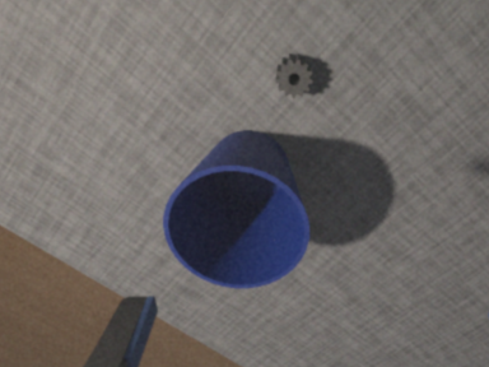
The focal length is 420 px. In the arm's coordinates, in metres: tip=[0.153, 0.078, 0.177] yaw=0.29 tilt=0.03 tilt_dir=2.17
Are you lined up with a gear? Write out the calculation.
Gear: pixel (294, 82)
Where the gripper would land: (305, 94)
Error right in the image ≈ -0.008 m
Error up in the image ≈ 0.011 m
Image right, in the arm's axes = (cos(yaw), sin(yaw)) = (cos(0.29), sin(0.29)) = (0.958, 0.286)
Image up, in the arm's axes = (-sin(yaw), cos(yaw)) = (-0.286, 0.958)
Move = error right * image right + error up * image up = -0.008 * (0.958, 0.286) + 0.011 * (-0.286, 0.958) = (-0.011, 0.008) m
New position = tip + move = (0.153, 0.078) + (-0.011, 0.008) = (0.142, 0.086) m
Distance to move = sqrt((-0.011)^2 + 0.008^2) = 0.014 m
Lined up (within 0.02 m)? 0.014 < 0.02, so yes
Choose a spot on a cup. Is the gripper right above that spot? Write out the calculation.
Cup: pixel (238, 214)
Where the gripper would land: (305, 94)
Error right in the image ≈ -0.049 m
Error up in the image ≈ -0.083 m
Image right, in the arm's axes = (cos(yaw), sin(yaw)) = (cos(0.29), sin(0.29)) = (0.958, 0.286)
Image up, in the arm's axes = (-sin(yaw), cos(yaw)) = (-0.286, 0.958)
Move = error right * image right + error up * image up = -0.049 * (0.958, 0.286) + (-0.083) * (-0.286, 0.958) = (-0.023, -0.094) m
New position = tip + move = (0.153, 0.078) + (-0.023, -0.094) = (0.130, -0.016) m
Distance to move = sqrt((-0.023)^2 + (-0.094)^2) = 0.097 m
Lined up (within 0.02 m)? 0.097 >= 0.02, so no
